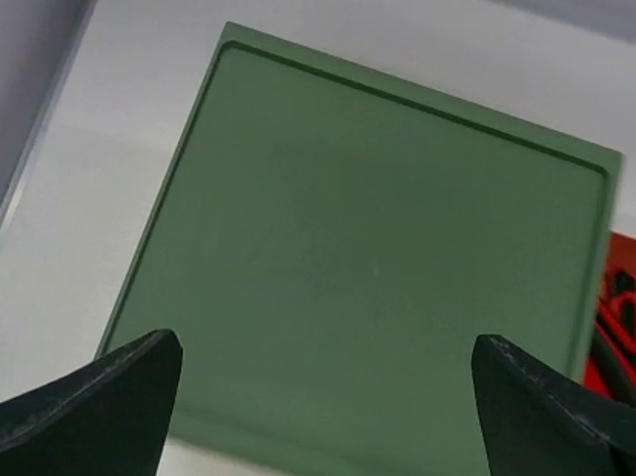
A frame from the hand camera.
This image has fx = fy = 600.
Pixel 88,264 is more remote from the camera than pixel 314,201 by 20.4 centimeters.
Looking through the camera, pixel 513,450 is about 11.1 centimeters away.
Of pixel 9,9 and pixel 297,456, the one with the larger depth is pixel 9,9.
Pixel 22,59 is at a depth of 50.2 centimeters.
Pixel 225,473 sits 43.0 centimeters from the camera.
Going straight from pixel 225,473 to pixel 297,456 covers 22.4 centimeters.
